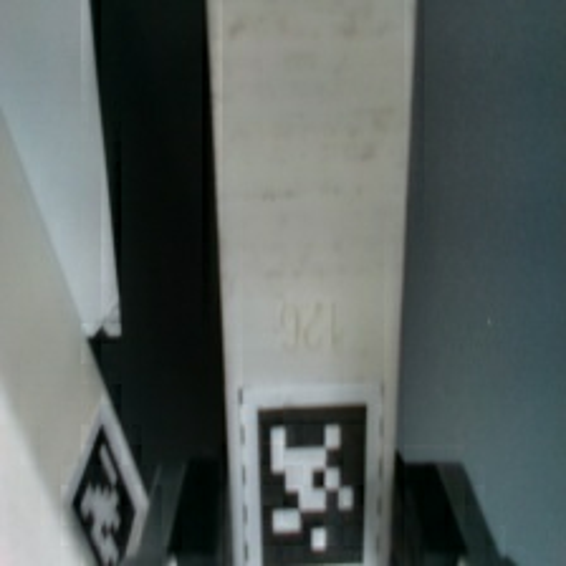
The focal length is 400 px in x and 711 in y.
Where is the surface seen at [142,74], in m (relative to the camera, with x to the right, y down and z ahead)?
(-0.039, -0.031, 0.107)

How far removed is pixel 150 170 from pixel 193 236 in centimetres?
1.6

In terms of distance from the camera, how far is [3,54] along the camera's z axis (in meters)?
0.104

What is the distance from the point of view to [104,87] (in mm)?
107

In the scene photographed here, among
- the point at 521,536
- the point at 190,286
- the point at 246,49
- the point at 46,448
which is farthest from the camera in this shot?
the point at 521,536

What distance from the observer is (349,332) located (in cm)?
7.3

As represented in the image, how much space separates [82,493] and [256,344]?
6.3 cm

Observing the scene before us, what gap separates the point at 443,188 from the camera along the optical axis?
0.119m

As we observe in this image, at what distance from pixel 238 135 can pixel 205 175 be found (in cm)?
5.0

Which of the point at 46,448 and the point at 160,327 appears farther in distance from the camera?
the point at 160,327

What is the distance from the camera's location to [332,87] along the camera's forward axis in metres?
0.065

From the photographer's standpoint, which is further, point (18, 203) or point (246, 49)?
point (18, 203)

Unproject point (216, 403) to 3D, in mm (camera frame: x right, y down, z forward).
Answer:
(-23, 23, 129)

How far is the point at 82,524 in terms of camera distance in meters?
0.102

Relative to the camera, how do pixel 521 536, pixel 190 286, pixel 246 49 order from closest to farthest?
pixel 246 49 → pixel 190 286 → pixel 521 536

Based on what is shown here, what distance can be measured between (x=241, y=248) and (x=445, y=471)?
0.050m

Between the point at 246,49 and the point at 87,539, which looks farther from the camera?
the point at 87,539

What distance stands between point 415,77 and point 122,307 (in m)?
0.093

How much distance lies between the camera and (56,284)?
11.4cm

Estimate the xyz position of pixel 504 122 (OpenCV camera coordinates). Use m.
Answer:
(0.063, -0.025, 0.116)

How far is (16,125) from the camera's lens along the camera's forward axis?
0.108m

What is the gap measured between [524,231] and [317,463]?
0.282 feet

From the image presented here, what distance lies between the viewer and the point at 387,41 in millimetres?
64
